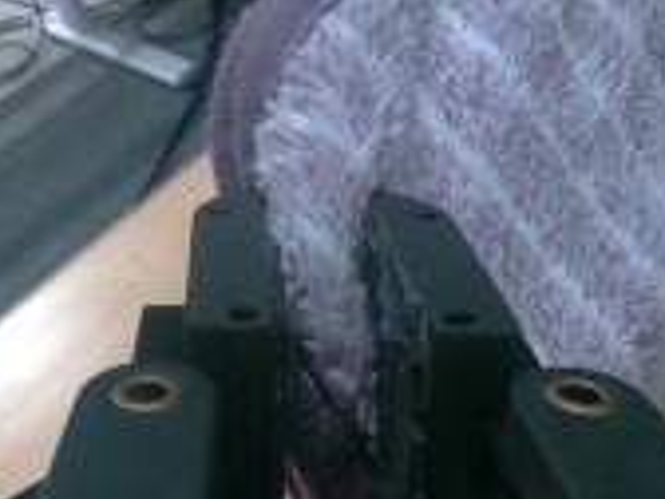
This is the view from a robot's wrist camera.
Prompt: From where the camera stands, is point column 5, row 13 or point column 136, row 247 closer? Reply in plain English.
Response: Point column 136, row 247 is the nearer one.

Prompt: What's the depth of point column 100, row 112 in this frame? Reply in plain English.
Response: Depth: 5.6 ft.

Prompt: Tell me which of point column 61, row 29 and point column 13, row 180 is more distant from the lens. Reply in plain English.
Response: Point column 61, row 29 is farther.

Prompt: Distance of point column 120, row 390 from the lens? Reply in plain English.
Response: That's 0.2 ft.

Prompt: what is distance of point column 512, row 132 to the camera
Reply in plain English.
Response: Maybe 0.4 ft.

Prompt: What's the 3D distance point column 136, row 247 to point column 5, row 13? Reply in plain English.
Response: Approximately 5.9 ft.

